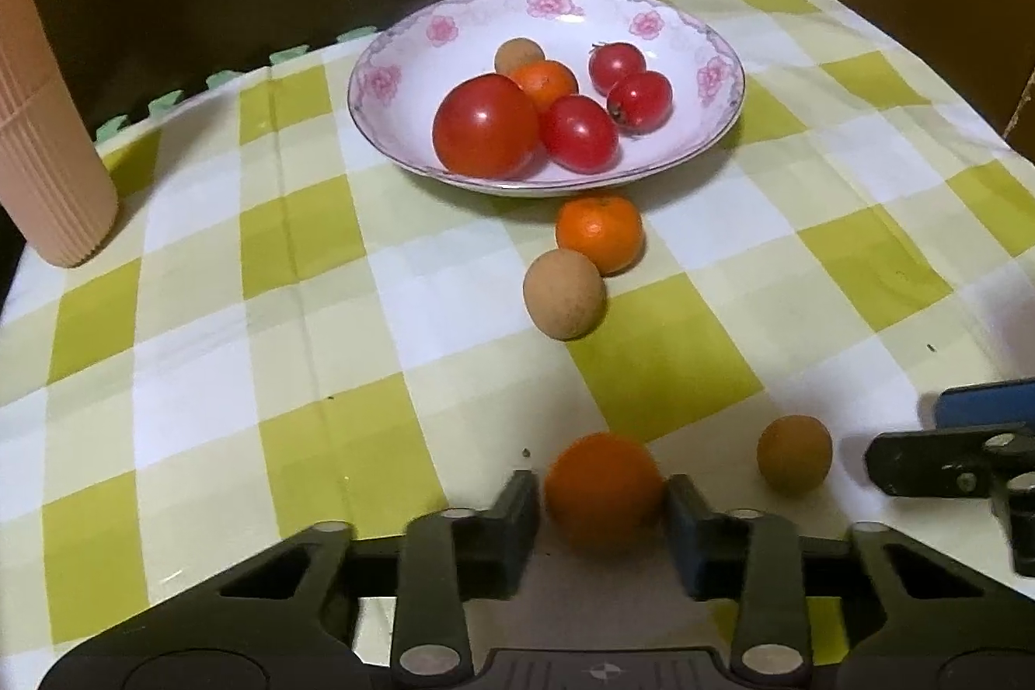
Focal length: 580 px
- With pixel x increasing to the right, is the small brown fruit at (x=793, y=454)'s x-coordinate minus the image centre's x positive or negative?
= positive
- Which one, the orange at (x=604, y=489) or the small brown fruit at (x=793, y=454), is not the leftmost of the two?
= the small brown fruit
